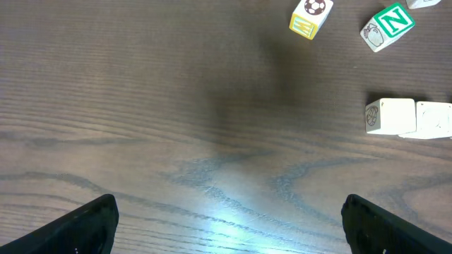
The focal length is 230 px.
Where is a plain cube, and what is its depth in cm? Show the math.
Location: (390, 112)
Opposite edges: (390, 98), (390, 134)
Apparent size = 134 − 98 = 36 px
Physical size ≈ 3.3 cm
Depth = focal length × physical size / apparent size = 230 × 3.3 / 36 = 21.1 cm
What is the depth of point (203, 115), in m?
0.259
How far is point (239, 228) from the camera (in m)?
0.238
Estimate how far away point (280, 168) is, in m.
0.241
